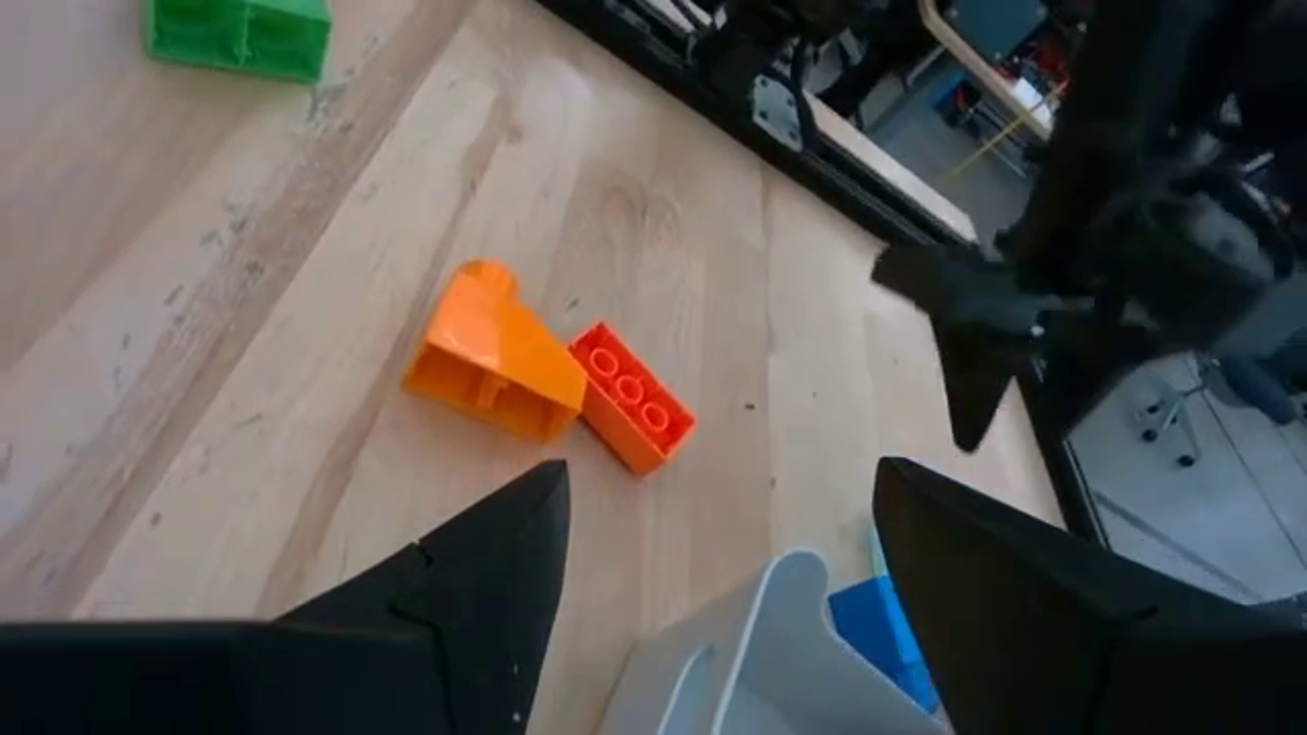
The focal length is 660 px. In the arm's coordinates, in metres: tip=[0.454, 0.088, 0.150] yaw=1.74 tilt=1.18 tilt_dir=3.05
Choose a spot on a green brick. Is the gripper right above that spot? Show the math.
Green brick: pixel (260, 37)
Going straight down, the gripper lands at: (439, 705)
Error right in the image ≈ -0.145 m
Error up in the image ≈ 0.228 m
Image right, in the arm's axes = (cos(yaw), sin(yaw)) = (cos(1.74), sin(1.74)) = (-0.168, 0.986)
Image up, in the arm's axes = (-sin(yaw), cos(yaw)) = (-0.986, -0.168)
Move = error right · image right + error up · image up = -0.145 · (-0.168, 0.986) + 0.228 · (-0.986, -0.168) = (-0.200, -0.181) m
Target = tip + move = (0.454, 0.088) + (-0.200, -0.181) = (0.254, -0.093) m
Length of the move = √((-0.200)² + (-0.181)²) = 0.270 m
Lined up (within 0.02 m)? 0.270 ≥ 0.02, so no
